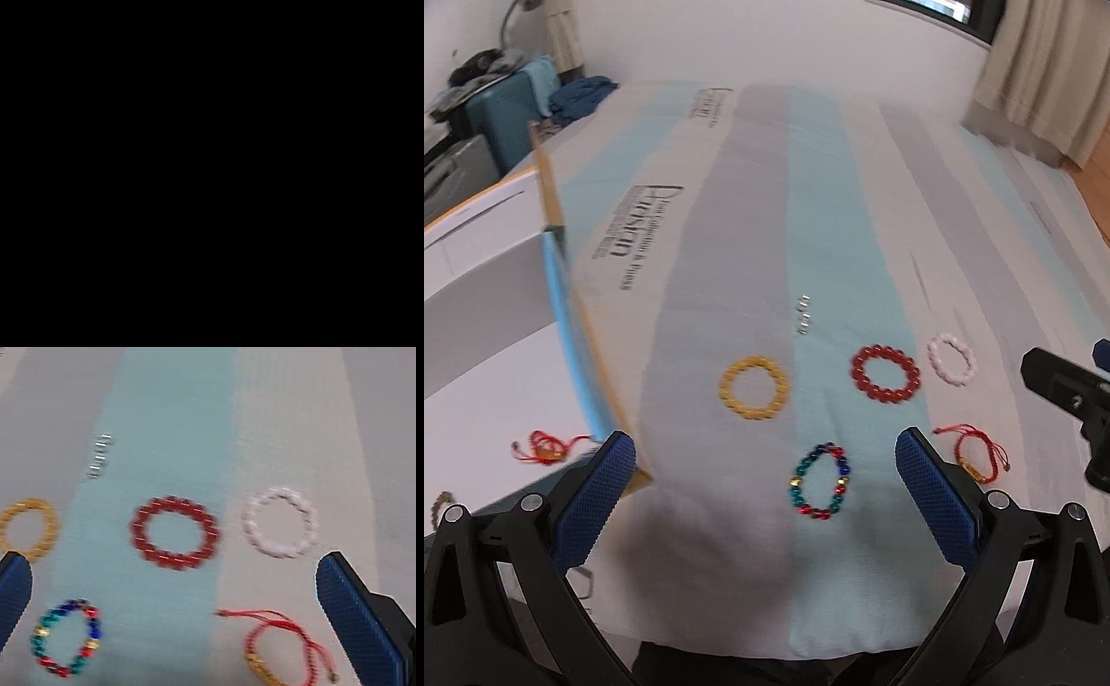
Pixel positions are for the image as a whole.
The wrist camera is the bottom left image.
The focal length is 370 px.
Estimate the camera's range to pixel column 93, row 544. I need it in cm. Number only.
32.9
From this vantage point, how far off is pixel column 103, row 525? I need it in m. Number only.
0.337
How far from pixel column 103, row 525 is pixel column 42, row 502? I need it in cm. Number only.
6.8
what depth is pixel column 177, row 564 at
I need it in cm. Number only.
32.2
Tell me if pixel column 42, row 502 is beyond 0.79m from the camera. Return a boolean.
false
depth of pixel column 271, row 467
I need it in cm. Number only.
37.1
